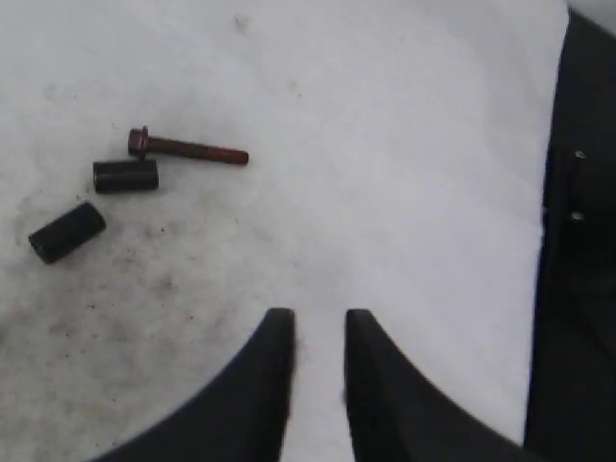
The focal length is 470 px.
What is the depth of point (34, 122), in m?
0.273
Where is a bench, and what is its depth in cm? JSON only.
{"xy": [385, 115], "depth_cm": 37.3}
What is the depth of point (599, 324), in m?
0.355
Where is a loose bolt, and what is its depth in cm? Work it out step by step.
Pixel: (188, 150)
Endpoints: (128, 142), (233, 148)
Size in pixels = sqrt((233 - 128)^2 + (148 - 142)^2) = 105 px
Actual size ≈ 6.2 cm
Depth = focal length * actual size / size in pixels = 470 * 6.2 / 105 = 27.8 cm
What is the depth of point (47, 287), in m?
0.241
